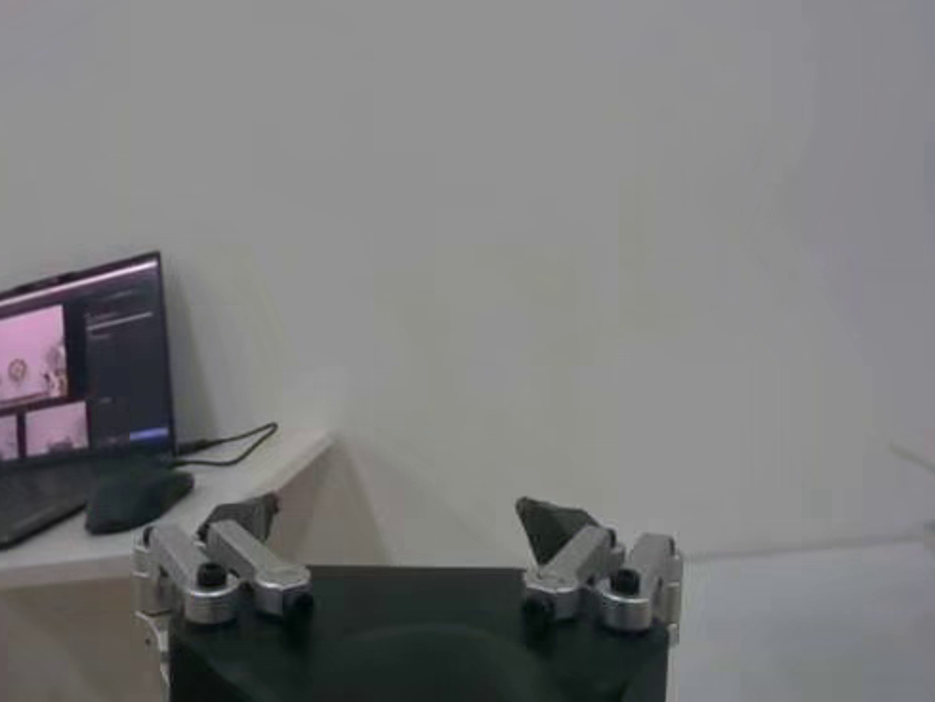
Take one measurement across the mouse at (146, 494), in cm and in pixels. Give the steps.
Physical size ≈ 9.1 cm
Edge pixels: (86, 513), (193, 481)
Apparent size = √((193 - 86)² + (513 - 481)²) = 112 px
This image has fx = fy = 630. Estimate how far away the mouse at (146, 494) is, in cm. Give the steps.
Distance from the camera = focal length · physical size / apparent size = 630 · 9.1 / 112 = 51.2 cm
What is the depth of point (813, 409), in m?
0.630
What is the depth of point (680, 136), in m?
0.632
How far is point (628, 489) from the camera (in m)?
0.679
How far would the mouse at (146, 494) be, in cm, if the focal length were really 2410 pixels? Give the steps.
Distance from the camera = focal length · physical size / apparent size = 2410 · 9.1 / 112 = 195.8 cm
